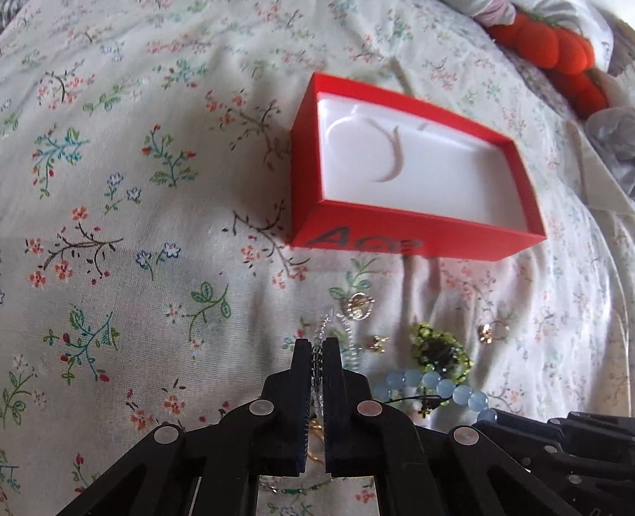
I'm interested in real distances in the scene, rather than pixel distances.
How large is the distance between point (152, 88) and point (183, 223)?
0.119 metres

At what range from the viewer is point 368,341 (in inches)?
6.86

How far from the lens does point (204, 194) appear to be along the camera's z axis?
16.4 cm

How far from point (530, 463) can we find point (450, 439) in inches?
3.68

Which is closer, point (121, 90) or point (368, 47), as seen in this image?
point (121, 90)

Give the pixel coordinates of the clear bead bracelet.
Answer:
[339, 337]

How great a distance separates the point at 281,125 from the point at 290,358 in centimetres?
15.5

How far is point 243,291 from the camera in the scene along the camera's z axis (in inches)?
6.18

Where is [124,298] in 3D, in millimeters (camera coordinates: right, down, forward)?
(-98, 20, 130)

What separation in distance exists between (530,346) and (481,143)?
0.598ft

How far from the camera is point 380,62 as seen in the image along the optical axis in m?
0.306

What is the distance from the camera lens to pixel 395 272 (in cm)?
19.8

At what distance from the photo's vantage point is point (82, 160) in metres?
0.141

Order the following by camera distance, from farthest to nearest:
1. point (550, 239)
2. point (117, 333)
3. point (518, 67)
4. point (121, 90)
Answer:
point (518, 67)
point (550, 239)
point (121, 90)
point (117, 333)

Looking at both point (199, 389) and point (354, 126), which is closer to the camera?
point (199, 389)

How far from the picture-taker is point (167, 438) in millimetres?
63

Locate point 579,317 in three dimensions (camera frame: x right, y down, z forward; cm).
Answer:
(32.1, 7.1, 26.3)

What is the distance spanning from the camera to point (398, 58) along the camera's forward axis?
320 millimetres
